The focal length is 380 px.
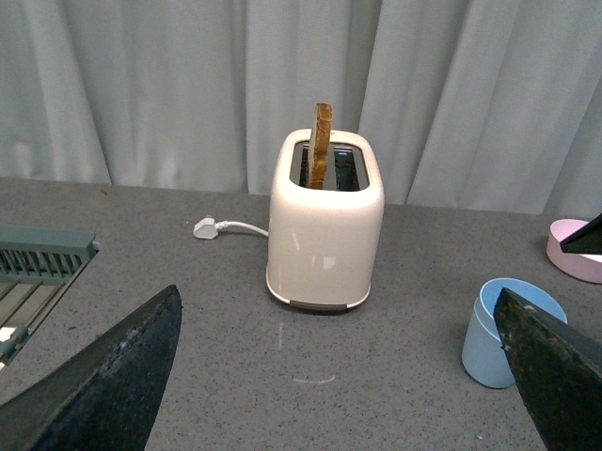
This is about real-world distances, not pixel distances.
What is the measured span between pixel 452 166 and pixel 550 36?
9.09 inches

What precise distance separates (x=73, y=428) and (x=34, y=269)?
2.149 feet

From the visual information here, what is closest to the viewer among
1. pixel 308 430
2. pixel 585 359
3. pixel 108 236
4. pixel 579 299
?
pixel 585 359

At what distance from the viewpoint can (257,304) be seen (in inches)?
18.91

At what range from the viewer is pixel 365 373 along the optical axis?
407 millimetres

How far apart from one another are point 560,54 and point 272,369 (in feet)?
2.019

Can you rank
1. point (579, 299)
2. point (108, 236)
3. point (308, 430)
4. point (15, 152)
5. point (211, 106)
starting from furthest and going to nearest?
point (15, 152) → point (211, 106) → point (108, 236) → point (579, 299) → point (308, 430)

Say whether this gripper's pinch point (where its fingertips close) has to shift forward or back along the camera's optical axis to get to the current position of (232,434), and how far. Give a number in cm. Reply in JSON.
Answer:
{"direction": "forward", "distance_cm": 24.2}

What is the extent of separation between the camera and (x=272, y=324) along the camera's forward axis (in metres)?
0.455

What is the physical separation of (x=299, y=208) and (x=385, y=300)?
19.6 cm

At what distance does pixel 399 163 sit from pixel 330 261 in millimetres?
335

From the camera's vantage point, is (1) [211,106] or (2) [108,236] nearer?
(2) [108,236]

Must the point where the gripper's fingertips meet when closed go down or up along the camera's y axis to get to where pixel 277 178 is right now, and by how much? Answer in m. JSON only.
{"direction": "up", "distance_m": 0.078}

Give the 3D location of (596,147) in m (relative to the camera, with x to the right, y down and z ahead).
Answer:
(0.520, -0.148, 0.652)

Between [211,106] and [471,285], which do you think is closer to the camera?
[471,285]

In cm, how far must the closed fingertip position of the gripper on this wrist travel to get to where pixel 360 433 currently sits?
30.7

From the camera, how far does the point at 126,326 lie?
0.262ft

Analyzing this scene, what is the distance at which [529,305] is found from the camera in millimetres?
89

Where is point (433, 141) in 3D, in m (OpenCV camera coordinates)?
(0.225, -0.152, 0.635)

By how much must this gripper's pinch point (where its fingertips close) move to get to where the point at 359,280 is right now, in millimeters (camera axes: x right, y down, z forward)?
(61, 41, 349)

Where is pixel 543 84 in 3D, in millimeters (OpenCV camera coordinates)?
(383, -232, 586)

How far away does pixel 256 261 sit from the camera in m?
0.553

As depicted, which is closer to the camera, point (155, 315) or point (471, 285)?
point (155, 315)

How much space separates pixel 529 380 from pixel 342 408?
319 millimetres

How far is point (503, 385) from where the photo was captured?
0.391 m

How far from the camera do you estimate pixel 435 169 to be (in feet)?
2.194

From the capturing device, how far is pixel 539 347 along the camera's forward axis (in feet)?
0.270
